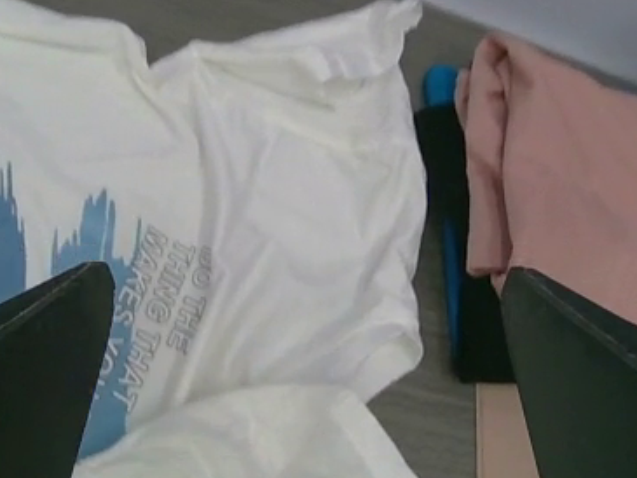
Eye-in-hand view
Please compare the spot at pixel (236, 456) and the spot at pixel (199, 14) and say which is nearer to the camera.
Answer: That would be the spot at pixel (236, 456).
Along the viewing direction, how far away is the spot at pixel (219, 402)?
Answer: Roughly 33.8 centimetres.
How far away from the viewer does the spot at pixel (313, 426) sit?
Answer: 35.0 centimetres or so.
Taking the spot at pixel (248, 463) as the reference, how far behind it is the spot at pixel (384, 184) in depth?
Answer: The spot at pixel (384, 184) is farther by 10.7 centimetres.
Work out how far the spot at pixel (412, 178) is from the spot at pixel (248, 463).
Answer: The distance is about 20.5 centimetres.
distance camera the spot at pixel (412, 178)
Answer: 44.1 centimetres or so.
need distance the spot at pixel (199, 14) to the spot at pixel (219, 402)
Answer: 27.4 centimetres
